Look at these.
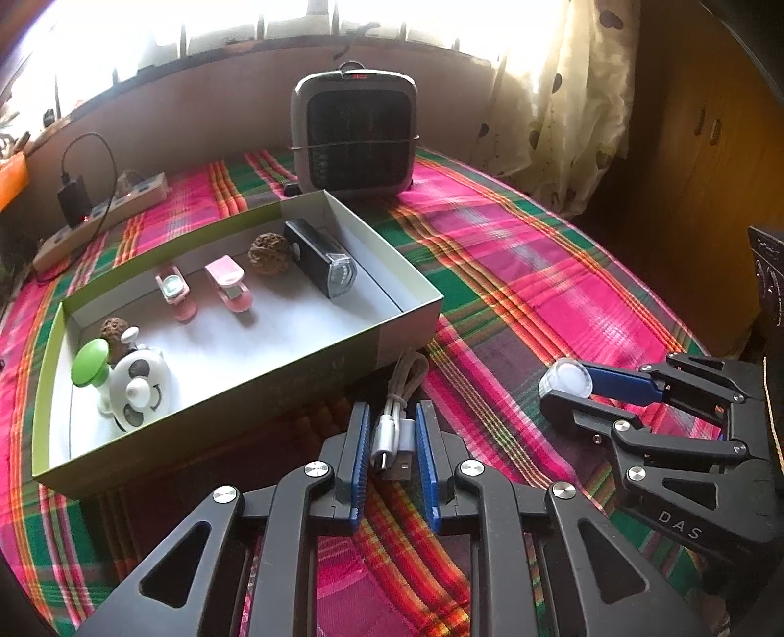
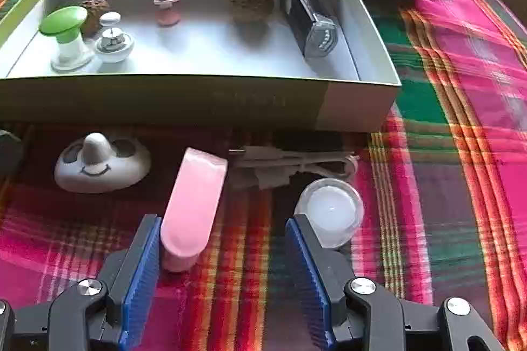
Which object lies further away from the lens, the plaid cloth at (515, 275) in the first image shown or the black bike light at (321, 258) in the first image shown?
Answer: The plaid cloth sits farther back.
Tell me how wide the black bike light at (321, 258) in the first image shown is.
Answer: Best guess: 30 mm.
